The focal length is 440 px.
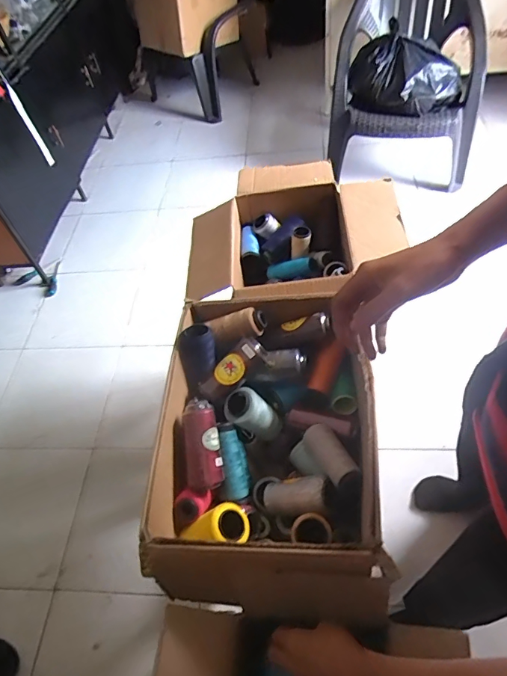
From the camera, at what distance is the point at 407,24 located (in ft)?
5.974

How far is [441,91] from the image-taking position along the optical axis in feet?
5.442

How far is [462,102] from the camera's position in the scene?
66.25 inches

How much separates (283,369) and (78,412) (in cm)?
101.4

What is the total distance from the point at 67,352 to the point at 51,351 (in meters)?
0.072

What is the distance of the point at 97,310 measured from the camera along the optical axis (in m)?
1.799

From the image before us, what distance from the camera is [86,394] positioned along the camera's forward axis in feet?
4.887

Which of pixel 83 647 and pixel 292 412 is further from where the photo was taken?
pixel 83 647

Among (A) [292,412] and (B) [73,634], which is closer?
(A) [292,412]

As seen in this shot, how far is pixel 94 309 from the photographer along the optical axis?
179.9 cm

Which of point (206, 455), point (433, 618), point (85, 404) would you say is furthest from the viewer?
point (85, 404)

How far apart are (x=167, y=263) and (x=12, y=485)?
3.510ft

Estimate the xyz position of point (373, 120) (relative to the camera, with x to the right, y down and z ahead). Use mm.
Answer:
(474, -857, 1744)

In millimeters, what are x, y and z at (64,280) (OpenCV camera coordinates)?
(-773, -234, 1811)

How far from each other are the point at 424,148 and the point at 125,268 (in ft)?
4.408

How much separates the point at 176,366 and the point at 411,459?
2.850 ft

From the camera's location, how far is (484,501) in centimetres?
113.2

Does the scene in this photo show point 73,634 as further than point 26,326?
No

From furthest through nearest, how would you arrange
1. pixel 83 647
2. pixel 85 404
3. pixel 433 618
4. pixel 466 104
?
pixel 466 104 > pixel 85 404 > pixel 83 647 > pixel 433 618

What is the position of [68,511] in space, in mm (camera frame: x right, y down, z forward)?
(-540, 505, 1290)

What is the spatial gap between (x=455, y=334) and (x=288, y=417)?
0.742 meters

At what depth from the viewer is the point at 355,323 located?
423 mm

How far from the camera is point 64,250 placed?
1902 millimetres
